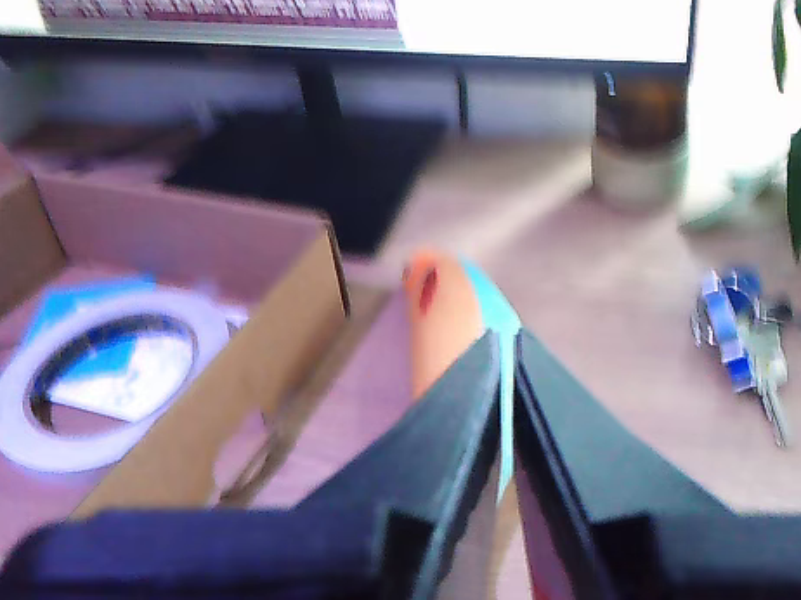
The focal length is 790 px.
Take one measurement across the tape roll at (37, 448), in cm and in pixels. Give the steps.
Physical size ≈ 12.2 cm
Edge pixels: (18, 462), (174, 290)
Apparent size = √((174 - 18)² + (462 - 290)²) = 232 px
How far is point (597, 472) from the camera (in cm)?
8.5
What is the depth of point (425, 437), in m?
0.093
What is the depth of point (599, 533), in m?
0.071
